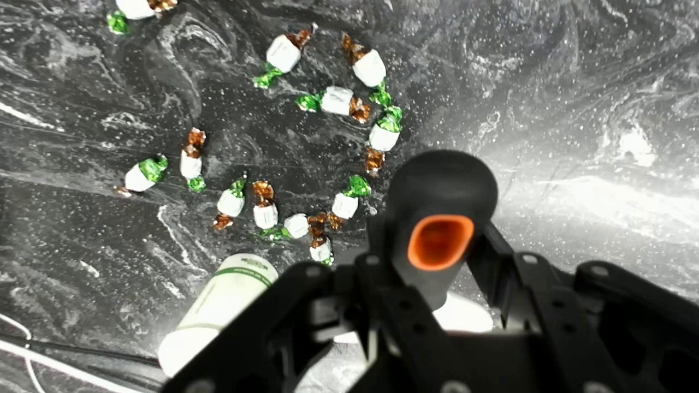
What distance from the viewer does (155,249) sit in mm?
410

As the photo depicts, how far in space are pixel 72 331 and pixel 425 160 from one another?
53.4 cm

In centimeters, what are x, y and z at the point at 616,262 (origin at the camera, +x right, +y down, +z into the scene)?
(25.3, 6.3, 38.4)

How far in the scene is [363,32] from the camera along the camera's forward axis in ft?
0.951

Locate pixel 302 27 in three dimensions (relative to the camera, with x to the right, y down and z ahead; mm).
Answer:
(-36, -123, 290)

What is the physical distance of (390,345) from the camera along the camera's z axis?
0.284 feet

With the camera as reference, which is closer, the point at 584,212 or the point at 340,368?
the point at 584,212

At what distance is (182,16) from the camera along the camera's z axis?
0.290 metres

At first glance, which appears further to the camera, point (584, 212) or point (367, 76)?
point (584, 212)

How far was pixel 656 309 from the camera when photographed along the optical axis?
10.1cm

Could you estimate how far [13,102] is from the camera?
333 mm

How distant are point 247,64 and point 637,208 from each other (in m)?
0.352

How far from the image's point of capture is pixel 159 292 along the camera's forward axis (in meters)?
0.442

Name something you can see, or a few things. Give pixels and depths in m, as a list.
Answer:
- orange-lined hollow [440, 242]: 0.149 m

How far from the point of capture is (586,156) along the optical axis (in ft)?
1.085

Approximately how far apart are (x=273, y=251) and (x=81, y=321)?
0.891 feet

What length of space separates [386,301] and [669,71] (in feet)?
1.046
